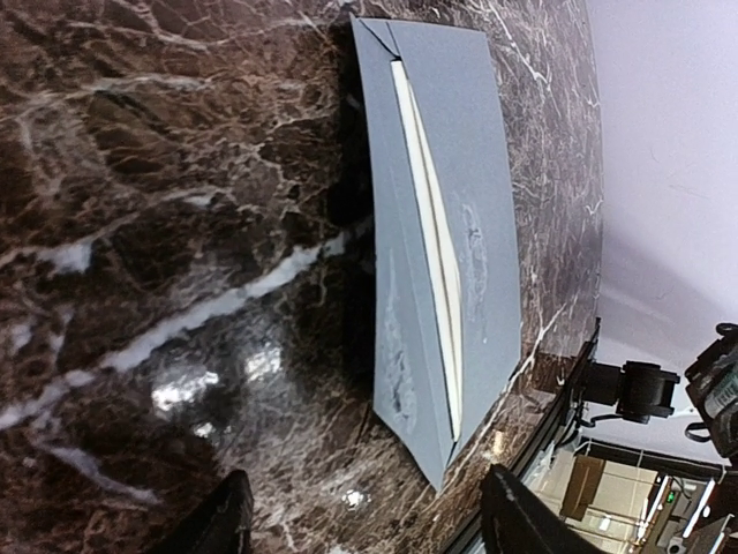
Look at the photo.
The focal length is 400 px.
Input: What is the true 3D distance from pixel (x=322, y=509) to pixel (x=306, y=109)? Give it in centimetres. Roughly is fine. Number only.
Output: 14
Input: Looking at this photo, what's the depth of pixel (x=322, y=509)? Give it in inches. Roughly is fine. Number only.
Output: 5
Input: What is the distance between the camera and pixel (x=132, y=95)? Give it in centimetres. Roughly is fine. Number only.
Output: 7
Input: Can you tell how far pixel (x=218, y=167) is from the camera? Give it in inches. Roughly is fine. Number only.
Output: 3
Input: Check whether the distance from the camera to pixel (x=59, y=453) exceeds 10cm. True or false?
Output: false
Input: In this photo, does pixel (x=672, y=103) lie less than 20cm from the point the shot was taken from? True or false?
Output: false
